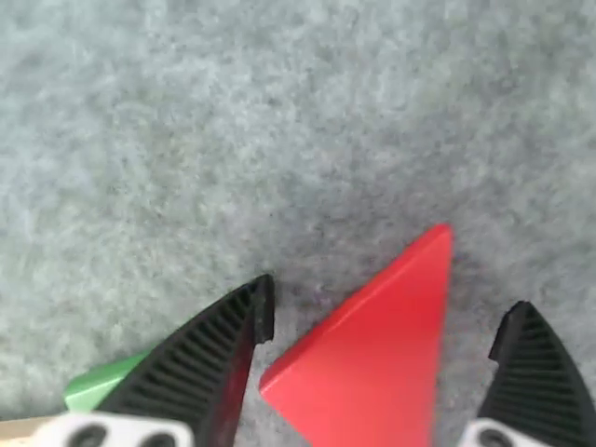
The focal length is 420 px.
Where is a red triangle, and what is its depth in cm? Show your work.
Position in the image: (355, 384)
Edge pixels: (346, 301), (433, 401)
Span in pixels = √((433 − 346)² + (401 − 301)²) = 133 px
Physical span ≈ 4.5 cm
Distance = focal length × physical span / span in pixels = 420 × 4.5 / 133 = 14.2 cm
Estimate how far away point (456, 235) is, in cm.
12.9
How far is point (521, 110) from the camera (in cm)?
12.1
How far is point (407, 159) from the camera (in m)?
0.12
